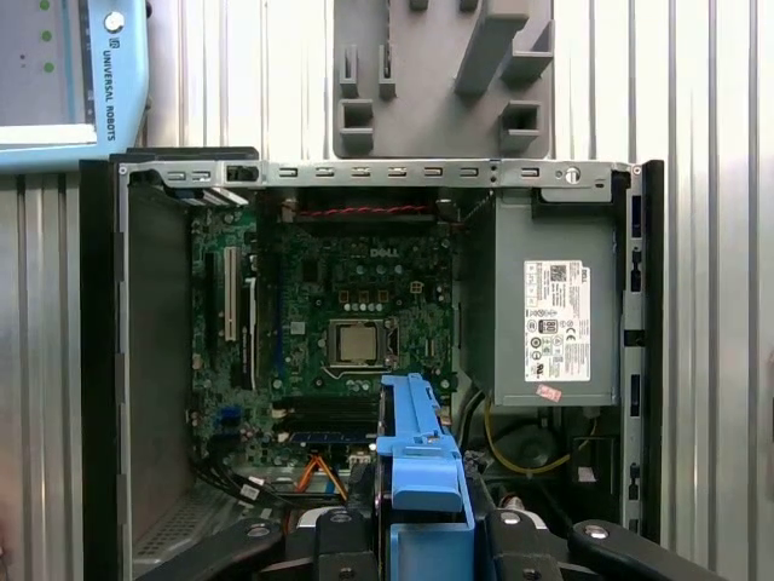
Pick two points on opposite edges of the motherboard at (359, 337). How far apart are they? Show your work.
Physical size ≈ 24.2 cm
Edges: (192, 336), (452, 339)
Apparent size = √((452 - 192)² + (339 - 336)²) = 260 px
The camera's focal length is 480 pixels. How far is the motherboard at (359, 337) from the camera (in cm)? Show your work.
Distance from the camera = focal length · physical size / apparent size = 480 · 24.2 / 260 = 44.7 cm
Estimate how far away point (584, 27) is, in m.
0.46
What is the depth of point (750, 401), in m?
0.46
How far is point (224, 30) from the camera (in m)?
0.46
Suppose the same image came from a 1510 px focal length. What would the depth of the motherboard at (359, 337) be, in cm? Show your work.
Distance from the camera = focal length · physical size / apparent size = 1510 · 24.2 / 260 = 140.5 cm
